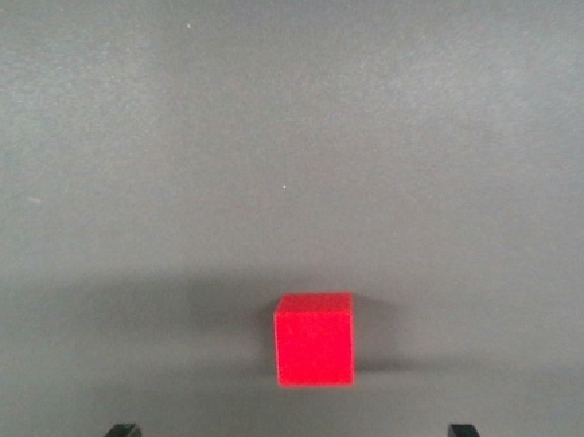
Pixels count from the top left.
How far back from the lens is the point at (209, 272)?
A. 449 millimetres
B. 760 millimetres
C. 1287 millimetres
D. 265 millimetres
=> D.
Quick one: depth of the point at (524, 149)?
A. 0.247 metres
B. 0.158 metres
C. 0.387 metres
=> A.
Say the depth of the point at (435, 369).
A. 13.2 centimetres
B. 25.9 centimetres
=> B.
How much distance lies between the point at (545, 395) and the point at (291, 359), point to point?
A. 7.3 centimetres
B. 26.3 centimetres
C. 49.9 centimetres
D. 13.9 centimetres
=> D.
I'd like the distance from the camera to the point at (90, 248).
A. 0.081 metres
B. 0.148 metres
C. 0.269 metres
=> C.
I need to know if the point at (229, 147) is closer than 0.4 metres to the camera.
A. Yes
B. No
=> A.
